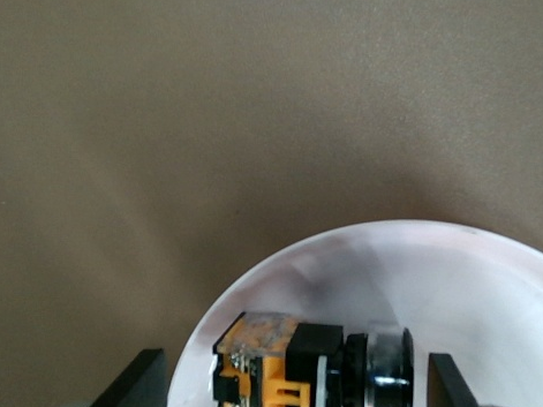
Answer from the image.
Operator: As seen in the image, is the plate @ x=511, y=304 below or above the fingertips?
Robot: above
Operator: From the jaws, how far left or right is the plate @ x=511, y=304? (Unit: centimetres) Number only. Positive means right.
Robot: +7.6
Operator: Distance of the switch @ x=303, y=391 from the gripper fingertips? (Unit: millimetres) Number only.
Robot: 24
